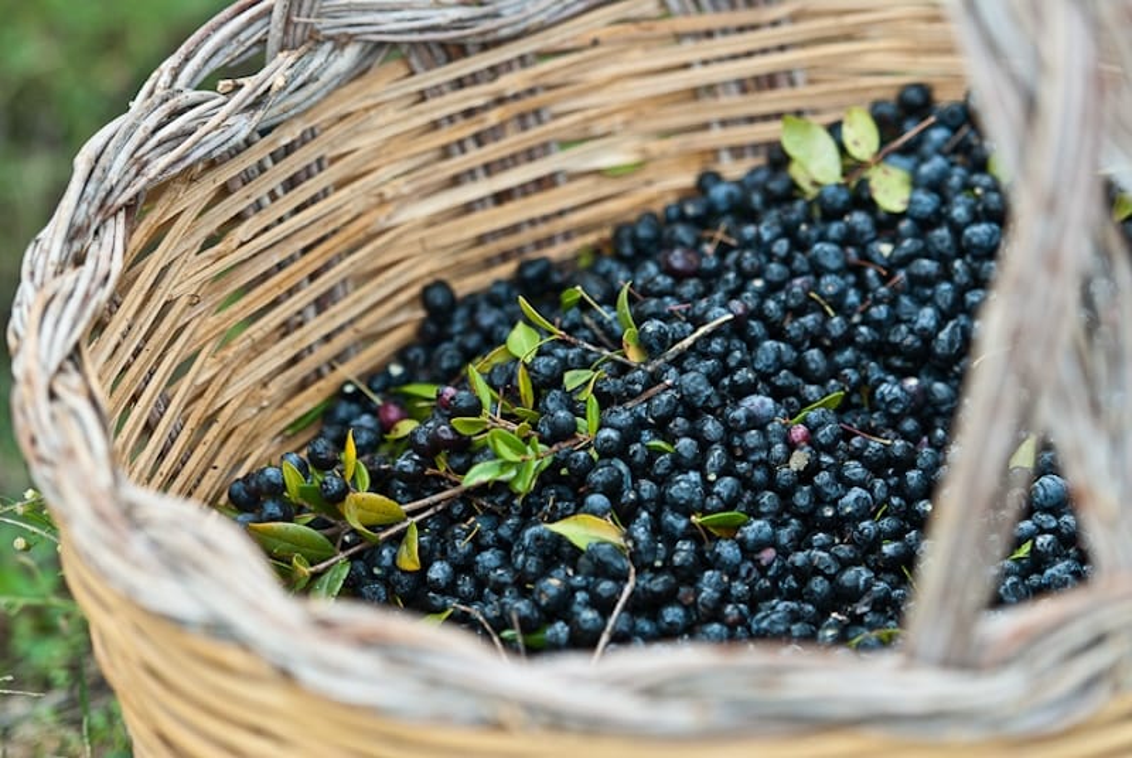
(1) Do you know how wide the yellowing leaf located at (587, 531) is? Give it in cm.
Solution: Roughly 1.1cm
(2) For a two-finger grasp, how wide is the green leaf located at (292, 540)? Give it in cm.
Solution: Roughly 1.1cm
(3) Actual length of the green leaf located at (292, 540), please. Give it in cm.
Solution: Roughly 2.7cm
